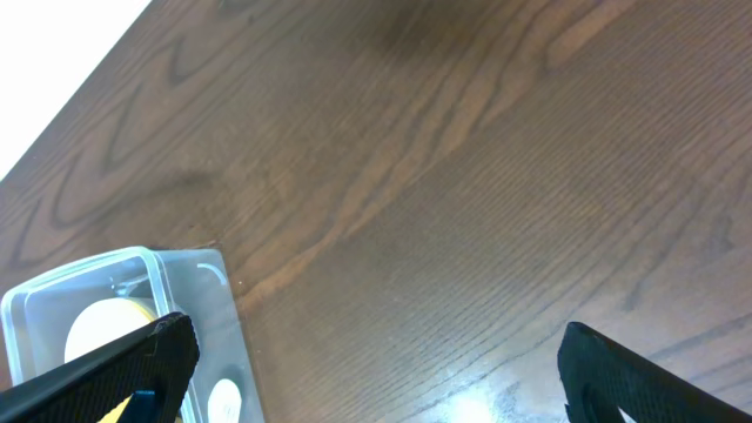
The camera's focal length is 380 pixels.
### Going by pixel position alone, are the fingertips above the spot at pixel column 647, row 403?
Yes.

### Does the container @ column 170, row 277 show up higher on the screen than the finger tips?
Yes.

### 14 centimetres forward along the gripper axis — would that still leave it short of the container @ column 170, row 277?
Yes.

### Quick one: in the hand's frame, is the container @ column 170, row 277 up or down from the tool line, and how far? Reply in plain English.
Move the gripper 10.5 centimetres down.

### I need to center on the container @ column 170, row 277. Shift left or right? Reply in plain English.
Measured against the claw, the container @ column 170, row 277 lies left.

